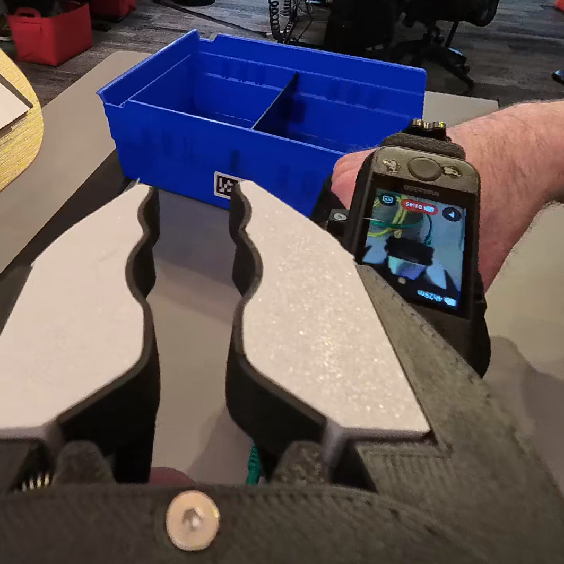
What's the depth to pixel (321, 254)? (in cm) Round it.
About 10 centimeters from the camera.
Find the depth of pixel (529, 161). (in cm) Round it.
That's 24 centimeters.
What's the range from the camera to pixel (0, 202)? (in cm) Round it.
The depth is 38 centimeters.
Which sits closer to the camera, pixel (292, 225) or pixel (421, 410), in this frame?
The closer one is pixel (421, 410).
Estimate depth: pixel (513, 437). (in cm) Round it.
The depth is 7 centimeters.
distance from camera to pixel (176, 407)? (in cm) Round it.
Roughly 29 centimeters.
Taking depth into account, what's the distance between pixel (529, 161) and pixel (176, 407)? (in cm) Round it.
That's roughly 25 centimeters.
